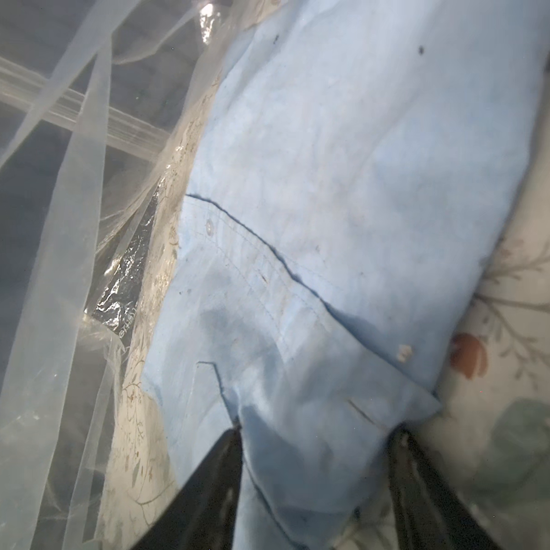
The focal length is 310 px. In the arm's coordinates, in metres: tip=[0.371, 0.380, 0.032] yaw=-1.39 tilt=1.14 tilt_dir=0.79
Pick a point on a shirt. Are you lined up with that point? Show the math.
Shirt: pixel (344, 190)
Going straight down, the gripper lands at: (321, 445)
Gap right in the picture ≈ 0.017 m
Gap up in the picture ≈ 0.077 m
Picture right, in the arm's axes = (cos(yaw), sin(yaw)) = (cos(-1.39), sin(-1.39)) = (0.180, -0.984)
Picture up, in the arm's axes = (-sin(yaw), cos(yaw)) = (0.984, 0.180)
Move = gap right × picture right + gap up × picture up = 0.017 × (0.180, -0.984) + 0.077 × (0.984, 0.180) = (0.079, -0.003) m
Goal = tip + move = (0.371, 0.380) + (0.079, -0.003) = (0.450, 0.377) m
Length of the move = √(0.079² + (-0.003)²) = 0.079 m
Lined up (within 0.02 m)? 0.079 ≥ 0.02, so no
